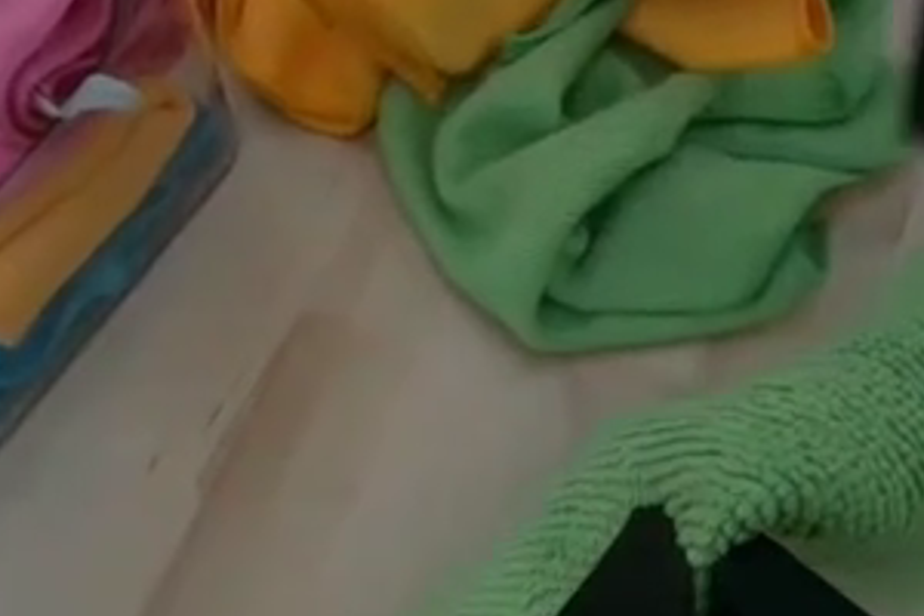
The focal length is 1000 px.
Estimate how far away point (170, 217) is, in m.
0.343
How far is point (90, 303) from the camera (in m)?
0.327
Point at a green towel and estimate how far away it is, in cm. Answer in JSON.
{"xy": [614, 180], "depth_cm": 32.1}
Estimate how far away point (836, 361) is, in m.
0.130
